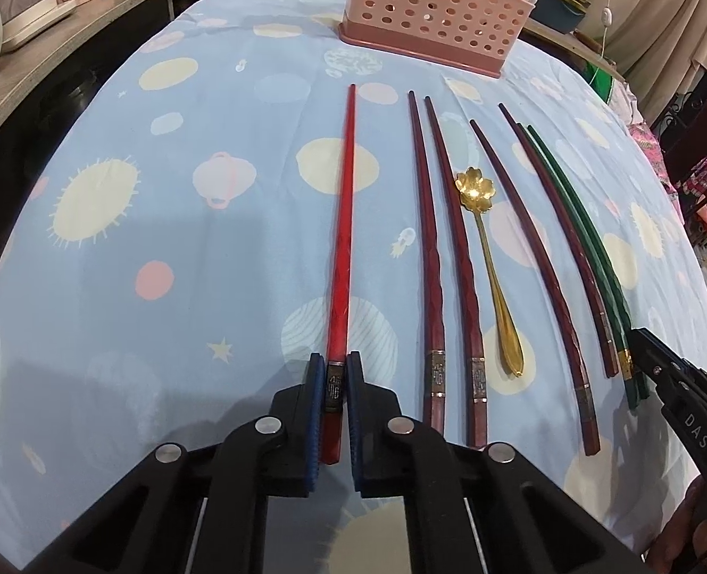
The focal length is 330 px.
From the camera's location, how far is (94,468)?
3.45 inches

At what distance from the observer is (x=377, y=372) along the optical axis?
0.130m

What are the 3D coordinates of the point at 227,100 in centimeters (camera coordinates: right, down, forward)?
(-8.5, -12.9, 18.7)

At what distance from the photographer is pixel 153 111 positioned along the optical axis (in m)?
0.175

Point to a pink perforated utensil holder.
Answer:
(432, 1)

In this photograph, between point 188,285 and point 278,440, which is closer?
point 278,440

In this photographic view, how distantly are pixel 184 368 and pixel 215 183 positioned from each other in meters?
0.097

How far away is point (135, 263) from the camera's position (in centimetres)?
12.9

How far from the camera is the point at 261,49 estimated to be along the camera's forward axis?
22.3 cm

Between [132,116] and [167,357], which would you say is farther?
[132,116]

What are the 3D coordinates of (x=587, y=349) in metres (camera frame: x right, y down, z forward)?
(0.137, 0.037, 0.152)

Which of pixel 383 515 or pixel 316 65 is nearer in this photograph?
pixel 383 515

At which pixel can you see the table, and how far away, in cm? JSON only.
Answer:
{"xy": [147, 250], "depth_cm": 13.3}

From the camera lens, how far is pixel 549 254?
176 mm

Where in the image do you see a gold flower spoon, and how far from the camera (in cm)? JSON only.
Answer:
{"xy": [484, 250], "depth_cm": 16.8}

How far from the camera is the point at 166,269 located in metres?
0.131

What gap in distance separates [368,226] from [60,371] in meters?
0.167

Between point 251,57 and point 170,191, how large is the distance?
158mm

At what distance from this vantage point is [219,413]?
0.367ft

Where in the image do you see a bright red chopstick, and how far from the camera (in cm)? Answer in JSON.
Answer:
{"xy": [343, 229], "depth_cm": 15.6}

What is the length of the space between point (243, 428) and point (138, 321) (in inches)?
3.17
